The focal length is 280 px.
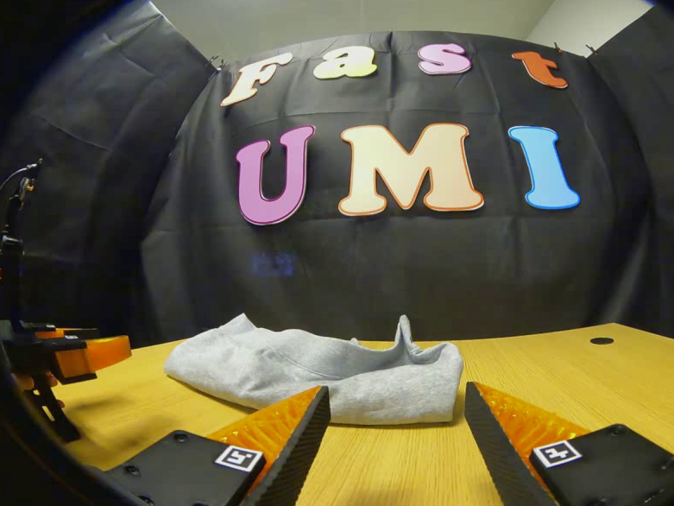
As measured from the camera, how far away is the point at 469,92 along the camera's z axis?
647 mm

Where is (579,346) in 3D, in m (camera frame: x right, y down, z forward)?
(0.474, 0.216, 0.366)

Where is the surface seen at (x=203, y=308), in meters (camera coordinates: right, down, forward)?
(-0.484, 0.209, 0.883)

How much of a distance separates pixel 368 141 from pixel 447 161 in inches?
8.90

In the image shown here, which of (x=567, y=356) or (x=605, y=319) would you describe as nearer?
(x=567, y=356)

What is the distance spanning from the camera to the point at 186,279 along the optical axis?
0.890 meters

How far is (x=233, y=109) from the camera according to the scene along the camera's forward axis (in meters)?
0.892

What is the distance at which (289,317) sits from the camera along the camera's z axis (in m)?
0.776

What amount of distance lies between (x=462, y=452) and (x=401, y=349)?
180 millimetres

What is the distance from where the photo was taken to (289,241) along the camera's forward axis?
2.523 feet

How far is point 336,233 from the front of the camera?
0.719m

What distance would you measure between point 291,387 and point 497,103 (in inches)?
36.47

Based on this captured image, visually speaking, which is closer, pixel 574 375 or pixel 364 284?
pixel 574 375

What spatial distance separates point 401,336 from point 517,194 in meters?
0.523

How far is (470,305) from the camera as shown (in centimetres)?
59.8

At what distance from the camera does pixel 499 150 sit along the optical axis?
1.977 feet

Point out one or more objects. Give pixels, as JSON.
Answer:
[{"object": "wooden table", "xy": [673, 386]}]

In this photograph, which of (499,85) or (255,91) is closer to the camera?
(499,85)
